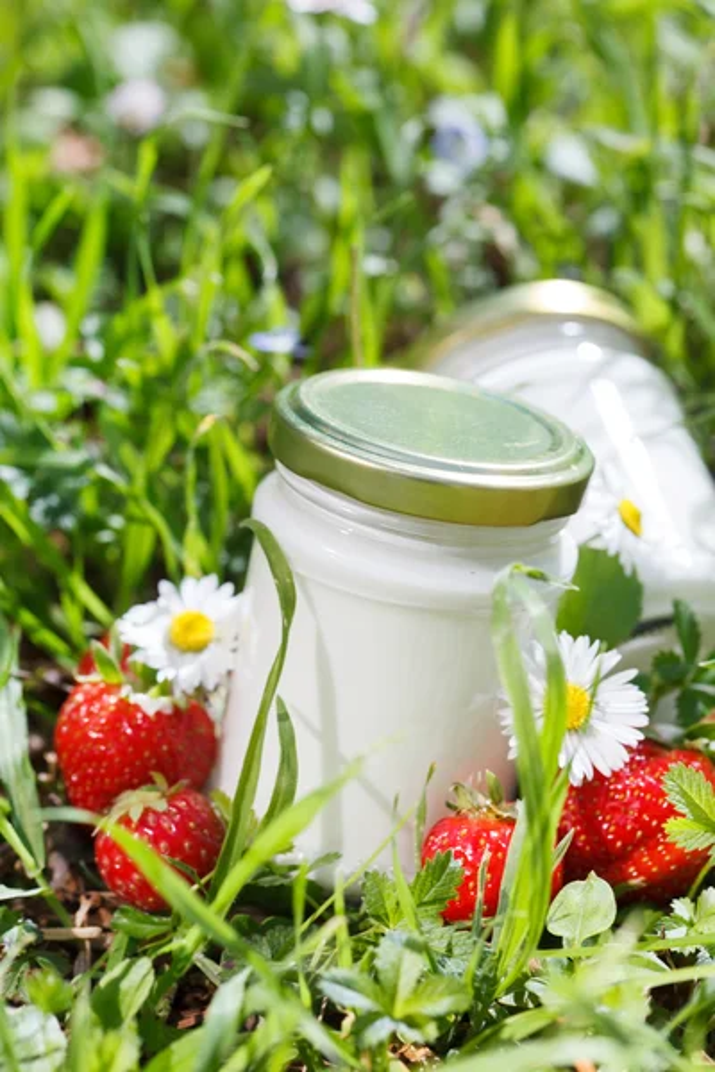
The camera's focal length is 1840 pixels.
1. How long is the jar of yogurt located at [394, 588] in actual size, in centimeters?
Probably 10 cm.
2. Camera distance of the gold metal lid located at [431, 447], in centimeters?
36 cm or so.
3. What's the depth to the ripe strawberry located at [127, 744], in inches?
I'd estimate 15 in.
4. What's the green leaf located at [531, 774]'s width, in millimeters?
Roughly 9 mm.
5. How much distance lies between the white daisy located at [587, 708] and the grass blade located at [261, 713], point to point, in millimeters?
The distance is about 66 mm.
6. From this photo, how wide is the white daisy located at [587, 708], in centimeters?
About 3 cm across.
